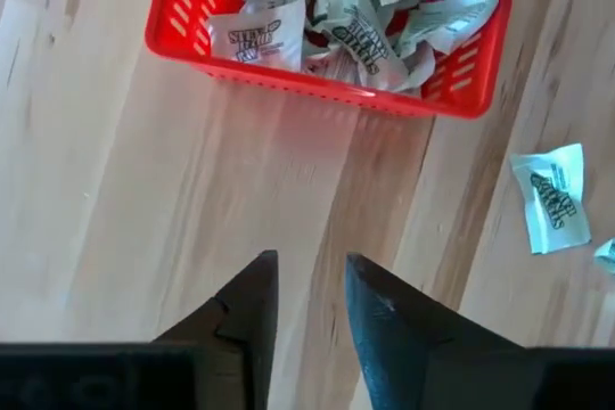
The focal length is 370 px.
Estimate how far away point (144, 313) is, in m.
0.22
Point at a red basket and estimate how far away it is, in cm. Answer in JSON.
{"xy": [458, 89], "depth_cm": 17.6}
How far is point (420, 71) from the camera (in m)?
0.20
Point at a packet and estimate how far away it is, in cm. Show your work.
Location: (549, 172)
Opposite edges: (546, 153), (563, 247)
Span in the image = sqrt((563 - 546)^2 + (247 - 153)^2) = 96 px
Actual span: about 5.6 cm
Depth = focal length * actual span / span in the image = 370 * 5.6 / 96 = 21.6 cm
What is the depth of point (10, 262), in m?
0.22
